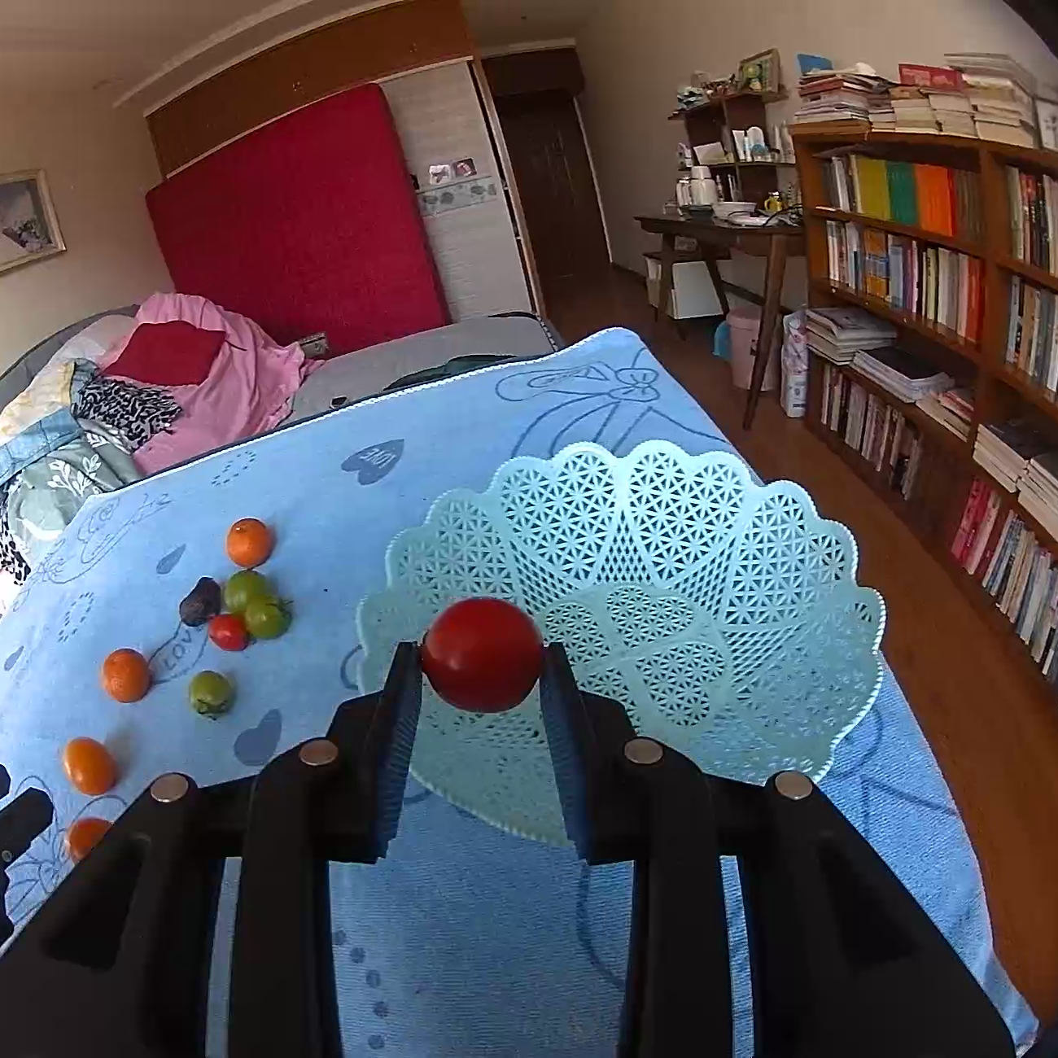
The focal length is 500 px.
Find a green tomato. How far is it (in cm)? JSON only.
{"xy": [207, 688], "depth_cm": 25.6}
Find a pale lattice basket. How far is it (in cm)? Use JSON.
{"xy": [701, 596], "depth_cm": 24.4}
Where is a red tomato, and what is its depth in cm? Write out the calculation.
Position in the image: (483, 648)
Edges: (421, 655), (542, 655)
Span in pixels = 542 - 421 = 121 px
True span ≈ 2.9 cm
Depth = focal length × true span / span in pixels = 500 × 2.9 / 121 = 12.0 cm
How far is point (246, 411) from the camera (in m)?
1.632
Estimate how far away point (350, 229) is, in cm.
260.4
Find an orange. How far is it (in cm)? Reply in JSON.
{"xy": [126, 677], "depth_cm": 27.5}
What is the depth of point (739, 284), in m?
2.203
